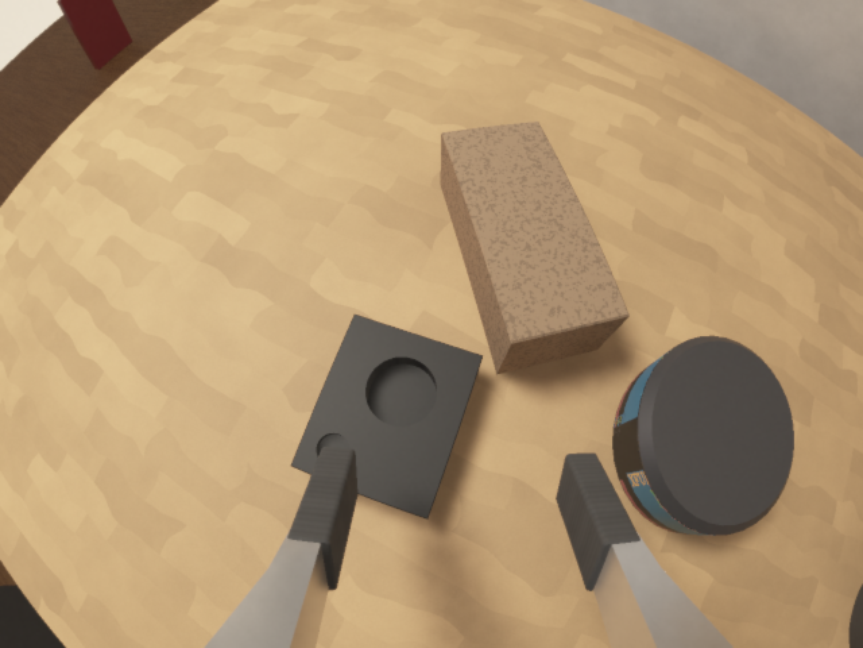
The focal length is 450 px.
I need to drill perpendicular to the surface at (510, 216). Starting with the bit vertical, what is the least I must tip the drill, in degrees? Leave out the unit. 0
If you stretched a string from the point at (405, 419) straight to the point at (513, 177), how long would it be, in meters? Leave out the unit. 0.113
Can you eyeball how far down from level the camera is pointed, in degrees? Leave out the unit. 67
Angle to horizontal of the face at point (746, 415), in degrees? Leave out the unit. 0
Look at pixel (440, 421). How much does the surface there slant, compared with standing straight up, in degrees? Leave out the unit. 90
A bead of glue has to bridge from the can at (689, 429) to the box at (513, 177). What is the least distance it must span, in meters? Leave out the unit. 0.022
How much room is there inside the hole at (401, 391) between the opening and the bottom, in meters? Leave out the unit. 0.009
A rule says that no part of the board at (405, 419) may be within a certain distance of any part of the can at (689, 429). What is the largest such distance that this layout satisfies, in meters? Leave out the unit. 0.065
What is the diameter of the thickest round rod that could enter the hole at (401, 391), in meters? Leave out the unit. 0.028
